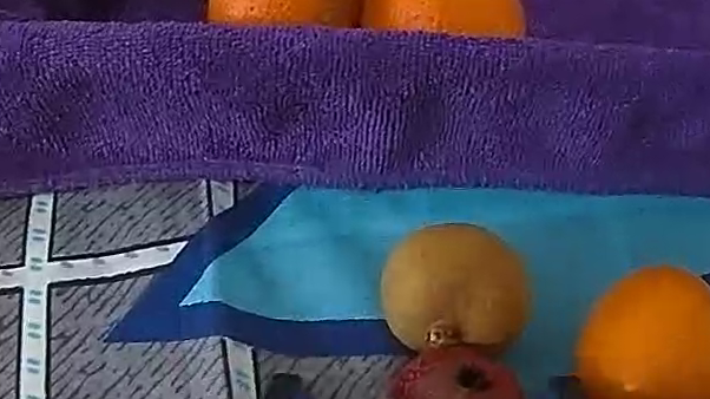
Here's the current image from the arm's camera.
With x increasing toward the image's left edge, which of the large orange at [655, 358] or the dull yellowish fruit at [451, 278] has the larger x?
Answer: the dull yellowish fruit
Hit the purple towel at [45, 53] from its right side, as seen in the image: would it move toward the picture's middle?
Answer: no
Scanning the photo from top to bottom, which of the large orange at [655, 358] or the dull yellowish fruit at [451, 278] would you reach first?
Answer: the dull yellowish fruit
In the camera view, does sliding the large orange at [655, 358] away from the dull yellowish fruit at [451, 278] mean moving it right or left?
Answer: right
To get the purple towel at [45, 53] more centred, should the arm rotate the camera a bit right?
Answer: no
